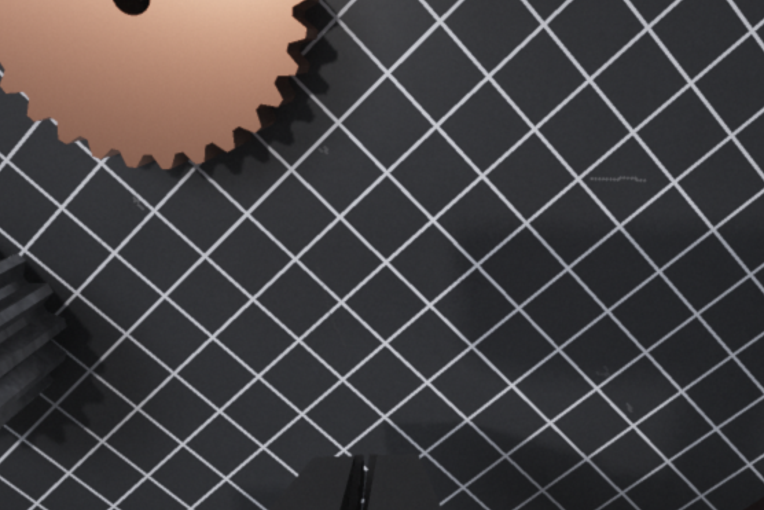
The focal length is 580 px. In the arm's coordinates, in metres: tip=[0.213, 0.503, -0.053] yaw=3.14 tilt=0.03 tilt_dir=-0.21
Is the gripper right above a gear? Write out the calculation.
Gear: pixel (164, 54)
Spot straight below the gripper: (380, 381)
Gap right in the image ≈ -0.029 m
Gap up in the image ≈ 0.065 m
Image right, in the arm's axes = (cos(yaw), sin(yaw)) = (cos(3.14), sin(3.14)) = (-1.000, 0.002)
Image up, in the arm's axes = (-sin(yaw), cos(yaw)) = (-0.002, -1.000)
Move = gap right × image right + gap up × image up = -0.029 × (-1.000, 0.002) + 0.065 × (-0.002, -1.000) = (0.029, -0.065) m
Target = tip + move = (0.213, 0.503) + (0.029, -0.065) = (0.242, 0.438) m
Distance to move = √(0.029² + (-0.065)²) = 0.071 m
Lined up (within 0.02 m)? 0.071 ≥ 0.02, so no
